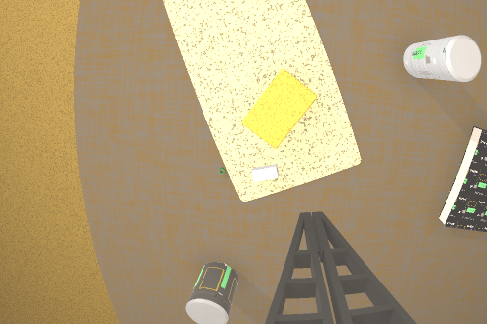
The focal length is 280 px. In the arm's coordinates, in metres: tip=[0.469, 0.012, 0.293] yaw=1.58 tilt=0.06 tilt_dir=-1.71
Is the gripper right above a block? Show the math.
Block: pixel (265, 173)
Spot straight below the gripper: (299, 118)
Offset right in the picture: about -0.050 m
Offset up in the picture: about -0.087 m
Picture right, in the arm's axes = (cos(yaw), sin(yaw)) = (cos(1.58), sin(1.58)) = (-0.009, 1.000)
Picture up, in the arm's axes = (-sin(yaw), cos(yaw)) = (-1.000, -0.009)
Move = offset right * picture right + offset up * picture up = -0.050 * (-0.009, 1.000) + (-0.087) * (-1.000, -0.009) = (0.087, -0.049) m
Goal = tip + move = (0.469, 0.012) + (0.087, -0.049) = (0.556, -0.037) m
Distance to move = sqrt(0.087^2 + (-0.049)^2) = 0.100 m
Lined up (within 0.02 m)? 0.100 >= 0.02, so no
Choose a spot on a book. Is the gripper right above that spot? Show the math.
Book: pixel (480, 181)
Spot straight below the gripper: (299, 118)
Offset right in the picture: about 0.320 m
Offset up in the picture: about -0.109 m
Picture right, in the arm's axes = (cos(yaw), sin(yaw)) = (cos(1.58), sin(1.58)) = (-0.009, 1.000)
Picture up, in the arm's axes = (-sin(yaw), cos(yaw)) = (-1.000, -0.009)
Move = offset right * picture right + offset up * picture up = 0.320 * (-0.009, 1.000) + (-0.109) * (-1.000, -0.009) = (0.106, 0.321) m
Goal = tip + move = (0.469, 0.012) + (0.106, 0.321) = (0.575, 0.333) m
Distance to move = sqrt(0.106^2 + 0.321^2) = 0.338 m
Lined up (within 0.02 m)? 0.338 >= 0.02, so no
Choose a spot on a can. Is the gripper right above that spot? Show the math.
Can: pixel (444, 59)
Spot straight below the gripper: (299, 118)
Offset right in the picture: about 0.159 m
Offset up in the picture: about 0.081 m
Picture right, in the arm's axes = (cos(yaw), sin(yaw)) = (cos(1.58), sin(1.58)) = (-0.009, 1.000)
Picture up, in the arm's axes = (-sin(yaw), cos(yaw)) = (-1.000, -0.009)
Move = offset right * picture right + offset up * picture up = 0.159 * (-0.009, 1.000) + 0.081 * (-1.000, -0.009) = (-0.082, 0.158) m
Goal = tip + move = (0.469, 0.012) + (-0.082, 0.158) = (0.387, 0.170) m
Distance to move = sqrt((-0.082)^2 + 0.158^2) = 0.178 m
Lined up (within 0.02 m)? 0.178 >= 0.02, so no
